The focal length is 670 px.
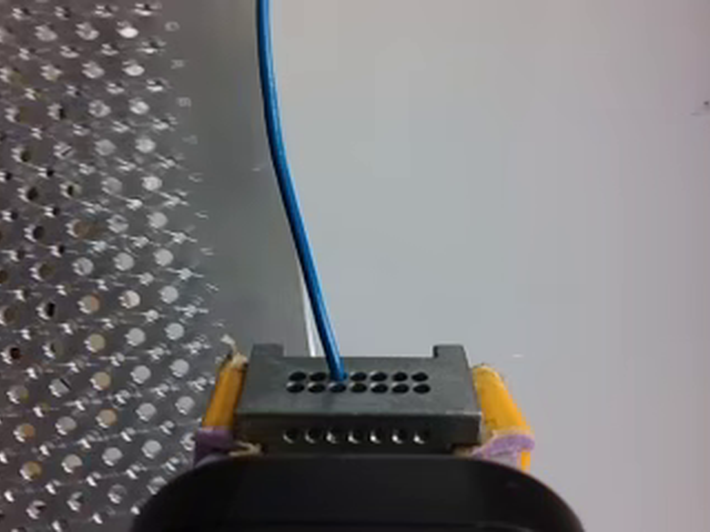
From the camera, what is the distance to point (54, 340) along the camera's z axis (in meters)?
0.343

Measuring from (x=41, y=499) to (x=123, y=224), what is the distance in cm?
14.7

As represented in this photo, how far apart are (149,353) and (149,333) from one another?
0.011 meters

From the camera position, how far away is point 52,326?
34.3 cm

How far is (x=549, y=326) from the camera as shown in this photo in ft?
1.398

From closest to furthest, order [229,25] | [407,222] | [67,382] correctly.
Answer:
[67,382] → [229,25] → [407,222]

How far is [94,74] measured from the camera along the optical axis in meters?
0.354

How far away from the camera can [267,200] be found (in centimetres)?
37.2

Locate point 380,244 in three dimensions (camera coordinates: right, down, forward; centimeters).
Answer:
(1.5, -1.2, 39.5)

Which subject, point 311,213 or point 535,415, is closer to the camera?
point 311,213

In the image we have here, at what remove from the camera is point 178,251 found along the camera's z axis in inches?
14.14

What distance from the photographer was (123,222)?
0.353 m

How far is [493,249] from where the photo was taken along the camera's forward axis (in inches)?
16.31

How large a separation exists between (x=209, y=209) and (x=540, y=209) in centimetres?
20.8

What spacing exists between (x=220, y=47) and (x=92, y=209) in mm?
111

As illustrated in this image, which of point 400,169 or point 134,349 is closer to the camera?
point 134,349

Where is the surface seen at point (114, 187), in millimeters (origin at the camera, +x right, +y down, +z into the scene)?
(-127, -41, 353)
